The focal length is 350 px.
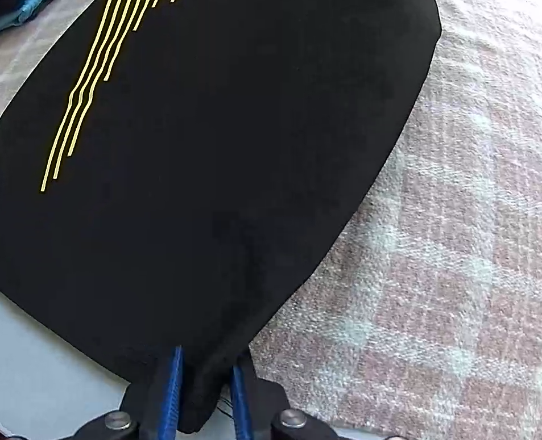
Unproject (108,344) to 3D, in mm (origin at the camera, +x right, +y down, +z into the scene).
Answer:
(-61, 47, 117)

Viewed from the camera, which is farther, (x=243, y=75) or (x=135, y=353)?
(x=243, y=75)

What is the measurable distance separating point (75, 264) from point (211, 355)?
7.3 cm

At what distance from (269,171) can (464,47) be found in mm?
144

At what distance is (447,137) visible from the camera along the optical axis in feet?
0.453

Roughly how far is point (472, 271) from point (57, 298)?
0.560ft

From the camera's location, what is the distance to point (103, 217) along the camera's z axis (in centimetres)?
13.5

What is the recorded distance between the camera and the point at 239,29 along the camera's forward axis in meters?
0.148

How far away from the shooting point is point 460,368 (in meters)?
0.105

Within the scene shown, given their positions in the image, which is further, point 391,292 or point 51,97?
point 51,97

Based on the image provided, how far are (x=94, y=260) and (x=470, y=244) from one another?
0.496ft

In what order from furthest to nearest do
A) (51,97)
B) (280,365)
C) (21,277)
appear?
(51,97), (21,277), (280,365)

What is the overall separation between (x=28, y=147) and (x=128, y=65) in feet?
0.229

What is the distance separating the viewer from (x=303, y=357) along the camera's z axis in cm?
11.3

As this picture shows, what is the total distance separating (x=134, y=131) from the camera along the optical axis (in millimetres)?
143

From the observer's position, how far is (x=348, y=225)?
0.427ft

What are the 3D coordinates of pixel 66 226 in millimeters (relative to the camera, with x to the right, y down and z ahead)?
(-90, 1, 137)

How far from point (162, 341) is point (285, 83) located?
109 millimetres

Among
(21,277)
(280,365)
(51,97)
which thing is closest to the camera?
(280,365)

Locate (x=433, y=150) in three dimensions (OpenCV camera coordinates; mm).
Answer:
(70, -31, 136)

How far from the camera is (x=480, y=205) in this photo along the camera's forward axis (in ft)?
0.412

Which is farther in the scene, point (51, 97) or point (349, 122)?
point (51, 97)

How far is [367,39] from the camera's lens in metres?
0.131
